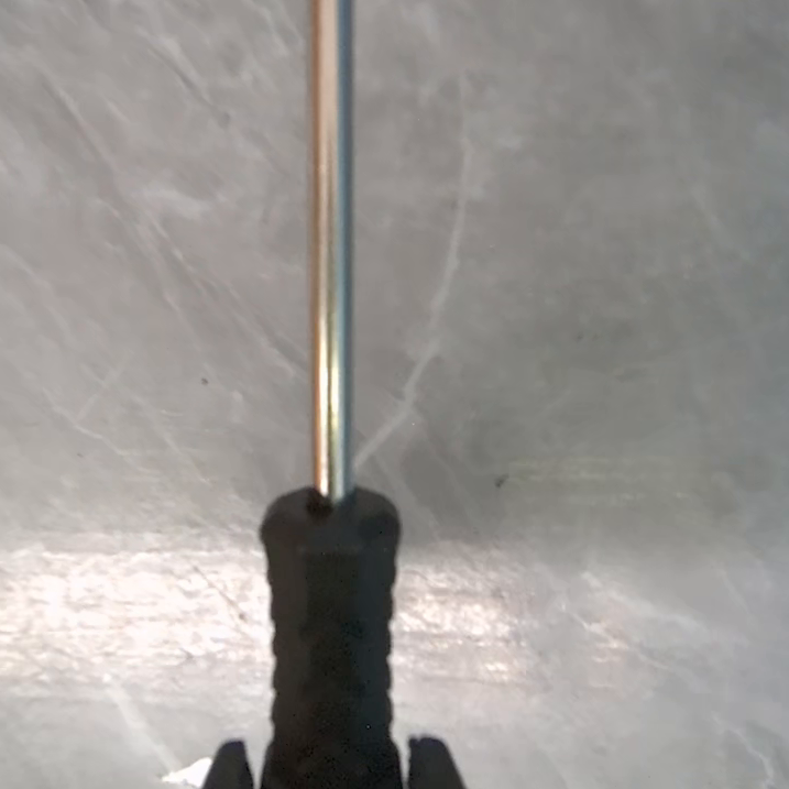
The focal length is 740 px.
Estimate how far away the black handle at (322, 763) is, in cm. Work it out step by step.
Real size ≈ 1.6 cm
Opposite edges: (264, 764), (399, 762)
Size in the image = √((399 - 264)² + (764 - 762)²) = 135 px
Depth = focal length × real size / size in the image = 740 × 1.6 / 135 = 8.8 cm
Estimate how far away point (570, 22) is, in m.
0.14
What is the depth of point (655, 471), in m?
0.15
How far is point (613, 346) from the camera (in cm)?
14.9
